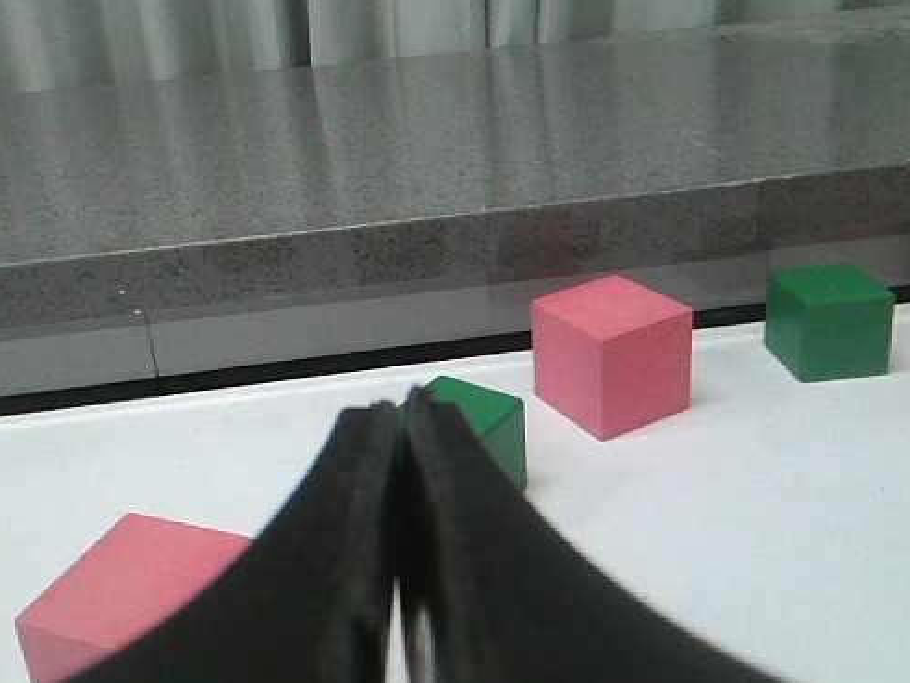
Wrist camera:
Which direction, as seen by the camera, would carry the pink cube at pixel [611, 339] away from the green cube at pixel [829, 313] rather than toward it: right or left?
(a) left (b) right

a

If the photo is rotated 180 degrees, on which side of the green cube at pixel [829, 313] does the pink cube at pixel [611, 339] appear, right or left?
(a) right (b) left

a

